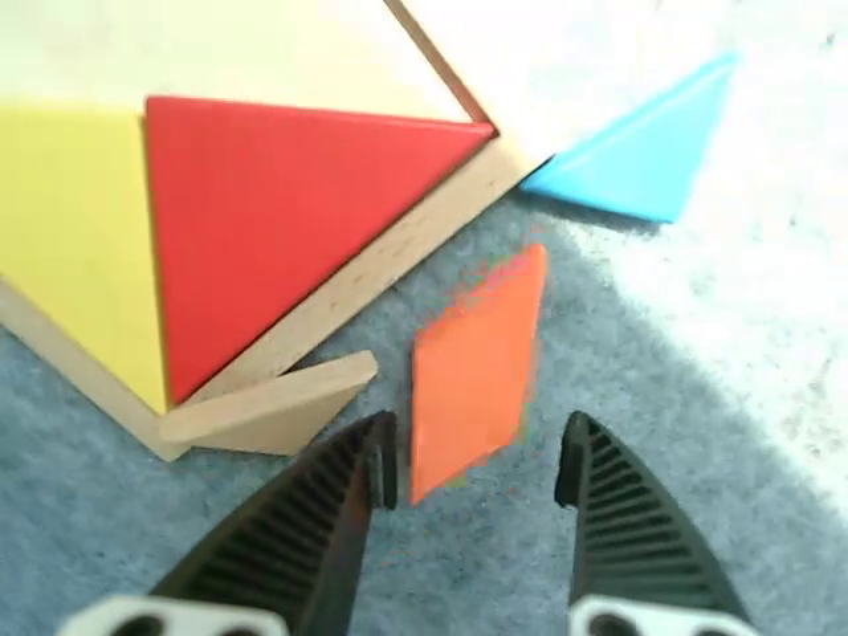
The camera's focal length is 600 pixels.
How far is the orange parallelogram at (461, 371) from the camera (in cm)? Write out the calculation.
Actual size ~ 2.9 cm
Edges: (409, 365), (532, 381)
Apparent size = sqrt((532 - 409)**2 + (381 - 365)**2) = 124 px
Distance = focal length * actual size / apparent size = 600 * 2.9 / 124 = 14.0 cm
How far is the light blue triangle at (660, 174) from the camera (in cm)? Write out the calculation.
Actual size ~ 2.3 cm
Edges: (624, 115), (682, 209)
Apparent size = sqrt((682 - 624)**2 + (209 - 115)**2) = 110 px
Distance = focal length * actual size / apparent size = 600 * 2.3 / 110 = 12.5 cm
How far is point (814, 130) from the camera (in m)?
0.13
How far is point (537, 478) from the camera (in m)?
0.16
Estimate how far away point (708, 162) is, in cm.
13.2
